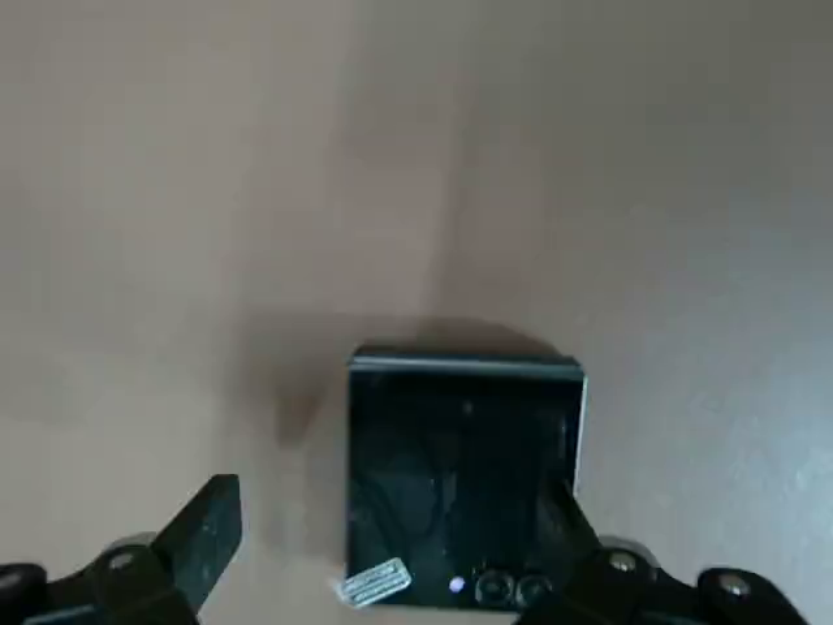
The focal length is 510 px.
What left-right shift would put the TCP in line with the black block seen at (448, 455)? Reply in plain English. To line the gripper up with the black block seen at (448, 455), it needs to move 1.7 centimeters right.
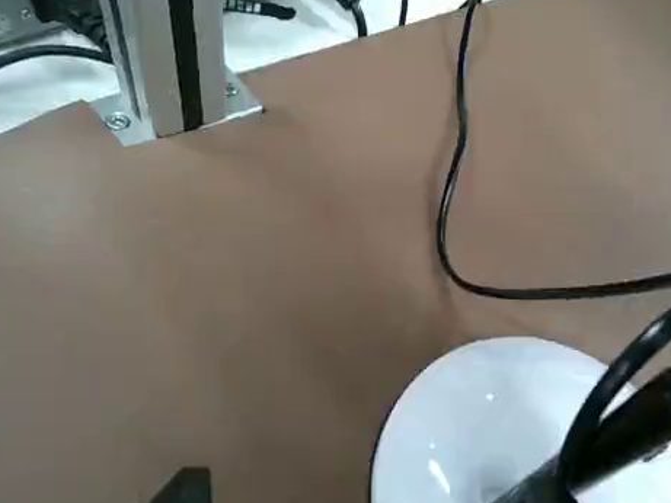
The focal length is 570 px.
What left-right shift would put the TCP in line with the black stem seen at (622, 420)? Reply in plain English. To line the gripper up with the black stem seen at (622, 420), it needs to move 5.5 centimeters right.
